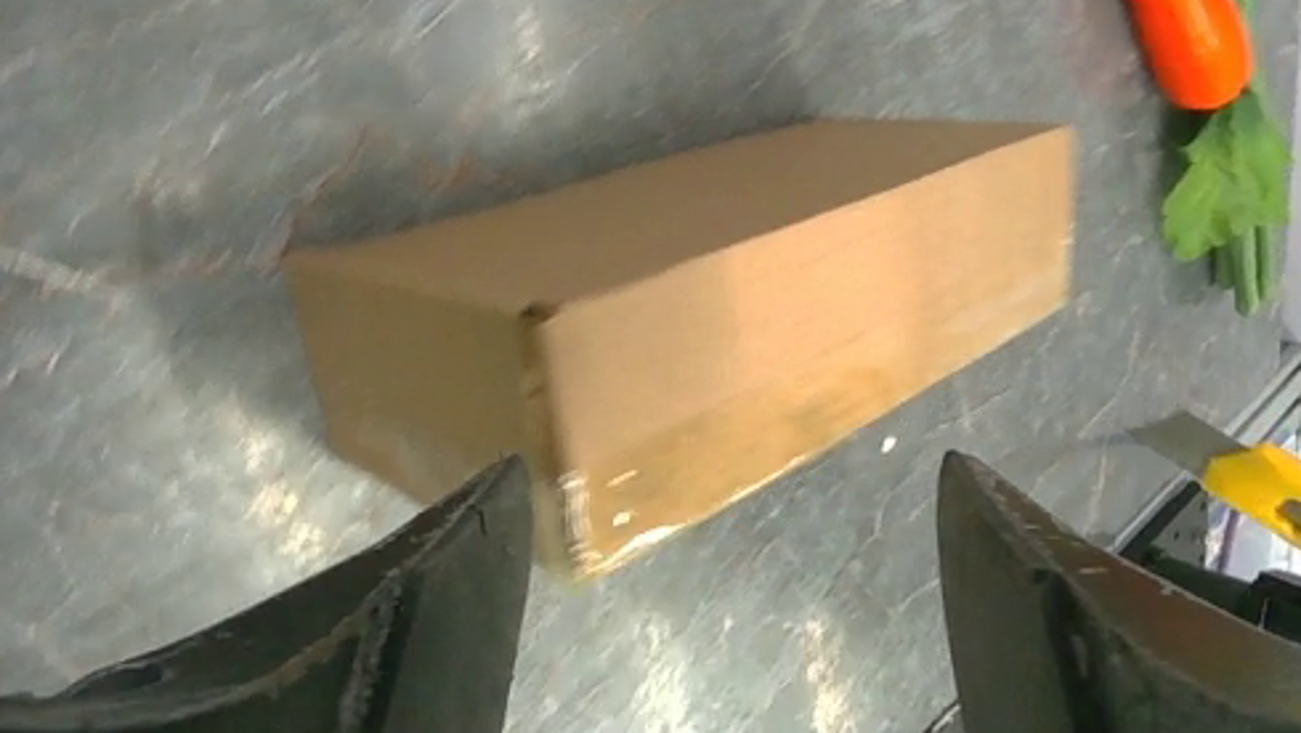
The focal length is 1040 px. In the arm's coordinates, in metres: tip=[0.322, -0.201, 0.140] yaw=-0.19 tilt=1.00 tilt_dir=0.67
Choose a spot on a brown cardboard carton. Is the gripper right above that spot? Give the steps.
Brown cardboard carton: pixel (673, 327)
Where the gripper would land: (580, 436)
Gap right in the picture ≈ 0.019 m
Gap up in the picture ≈ 0.017 m
Picture right, in the arm's axes = (cos(yaw), sin(yaw)) = (cos(-0.19), sin(-0.19)) = (0.982, -0.189)
Picture up, in the arm's axes = (-sin(yaw), cos(yaw)) = (0.189, 0.982)
Move = gap right × picture right + gap up × picture up = 0.019 × (0.982, -0.189) + 0.017 × (0.189, 0.982) = (0.022, 0.013) m
Goal = tip + move = (0.322, -0.201) + (0.022, 0.013) = (0.344, -0.188) m
Distance to move = √(0.022² + 0.013²) = 0.026 m
Lined up (within 0.02 m)? 0.026 ≥ 0.02, so no
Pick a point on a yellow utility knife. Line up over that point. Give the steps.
Yellow utility knife: pixel (1265, 482)
Where the gripper would land: (580, 436)
Gap right in the picture ≈ 0.157 m
Gap up in the picture ≈ -0.031 m
Picture right, in the arm's axes = (cos(yaw), sin(yaw)) = (cos(-0.19), sin(-0.19)) = (0.982, -0.189)
Picture up, in the arm's axes = (-sin(yaw), cos(yaw)) = (0.189, 0.982)
Move = gap right × picture right + gap up × picture up = 0.157 × (0.982, -0.189) + (-0.031) × (0.189, 0.982) = (0.148, -0.060) m
Goal = tip + move = (0.322, -0.201) + (0.148, -0.060) = (0.470, -0.261) m
Distance to move = √(0.148² + (-0.060)²) = 0.160 m
Lined up already (within 0.02 m)? 0.160 ≥ 0.02, so no
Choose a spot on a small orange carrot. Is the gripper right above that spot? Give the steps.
Small orange carrot: pixel (1188, 22)
Where the gripper would land: (580, 436)
Gap right in the picture ≈ 0.391 m
Gap up in the picture ≈ 0.107 m
Picture right, in the arm's axes = (cos(yaw), sin(yaw)) = (cos(-0.19), sin(-0.19)) = (0.982, -0.189)
Picture up, in the arm's axes = (-sin(yaw), cos(yaw)) = (0.189, 0.982)
Move = gap right × picture right + gap up × picture up = 0.391 × (0.982, -0.189) + 0.107 × (0.189, 0.982) = (0.404, 0.031) m
Goal = tip + move = (0.322, -0.201) + (0.404, 0.031) = (0.726, -0.170) m
Distance to move = √(0.404² + 0.031²) = 0.405 m
Lined up (within 0.02 m)? 0.405 ≥ 0.02, so no
